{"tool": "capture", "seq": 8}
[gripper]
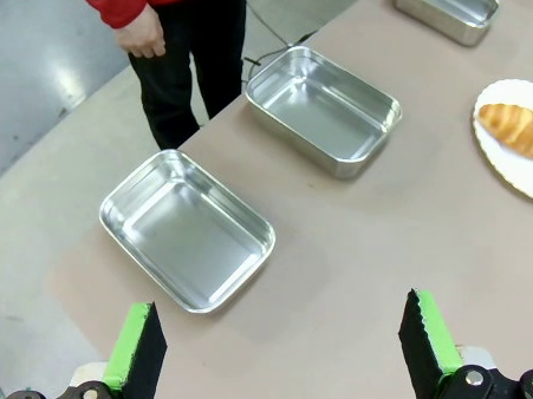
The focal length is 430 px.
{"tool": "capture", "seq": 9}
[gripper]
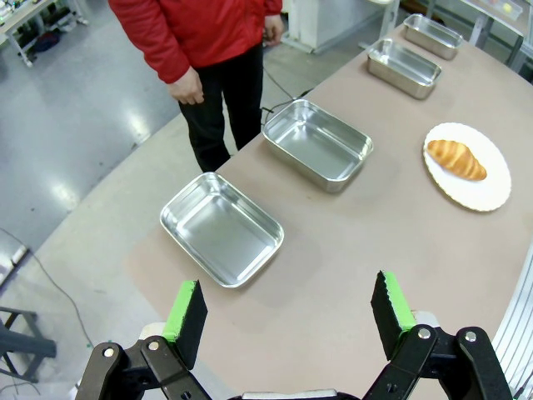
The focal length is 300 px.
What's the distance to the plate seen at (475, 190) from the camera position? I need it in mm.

511 millimetres.

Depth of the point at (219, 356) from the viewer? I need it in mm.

416 millimetres.

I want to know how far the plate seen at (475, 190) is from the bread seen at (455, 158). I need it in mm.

81 millimetres.

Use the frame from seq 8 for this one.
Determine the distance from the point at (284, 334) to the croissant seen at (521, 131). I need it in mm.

417 millimetres.

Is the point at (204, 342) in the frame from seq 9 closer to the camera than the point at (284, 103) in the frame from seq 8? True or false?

True.

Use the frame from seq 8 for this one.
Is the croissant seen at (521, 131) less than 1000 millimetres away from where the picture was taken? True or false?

True.

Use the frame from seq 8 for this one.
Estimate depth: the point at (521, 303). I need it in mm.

454 millimetres.

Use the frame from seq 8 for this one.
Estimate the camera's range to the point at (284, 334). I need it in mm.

453 millimetres.

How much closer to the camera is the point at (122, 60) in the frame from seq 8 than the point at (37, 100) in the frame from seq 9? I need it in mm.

327 millimetres.

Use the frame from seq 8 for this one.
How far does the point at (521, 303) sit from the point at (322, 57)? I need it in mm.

416 millimetres.

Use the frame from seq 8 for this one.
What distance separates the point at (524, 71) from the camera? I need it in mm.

630 millimetres.

